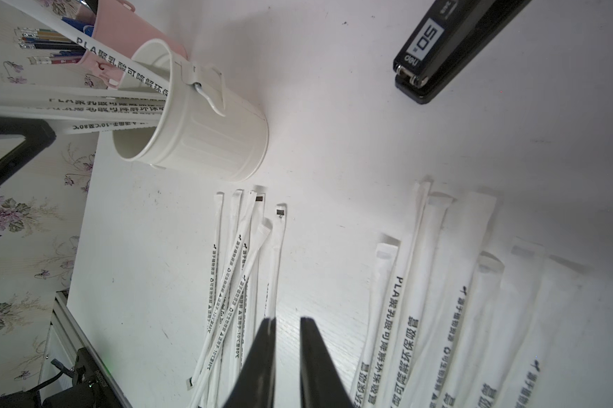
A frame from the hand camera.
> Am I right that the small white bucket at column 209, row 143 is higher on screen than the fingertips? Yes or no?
yes
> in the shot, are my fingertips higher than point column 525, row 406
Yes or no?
yes
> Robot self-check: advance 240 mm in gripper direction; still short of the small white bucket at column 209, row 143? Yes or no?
no
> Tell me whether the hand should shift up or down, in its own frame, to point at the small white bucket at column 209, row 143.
up
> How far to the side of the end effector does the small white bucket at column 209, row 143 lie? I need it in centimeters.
6.6 cm left
